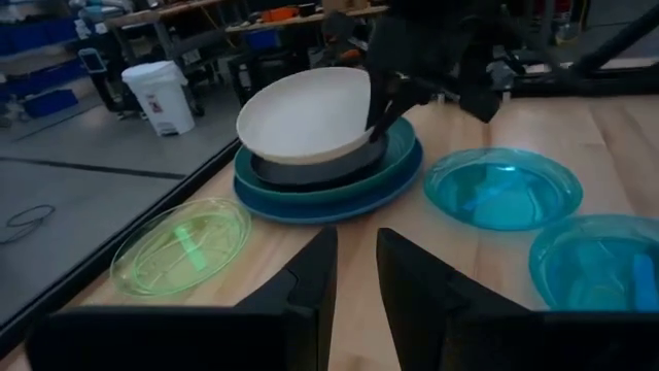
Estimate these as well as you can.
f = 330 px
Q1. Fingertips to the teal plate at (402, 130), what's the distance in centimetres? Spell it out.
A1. thirty-seven centimetres

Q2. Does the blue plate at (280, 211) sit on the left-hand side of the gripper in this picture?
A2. yes

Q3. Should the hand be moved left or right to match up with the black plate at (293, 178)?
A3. left

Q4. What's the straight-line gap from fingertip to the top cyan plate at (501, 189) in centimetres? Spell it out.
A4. thirty-two centimetres

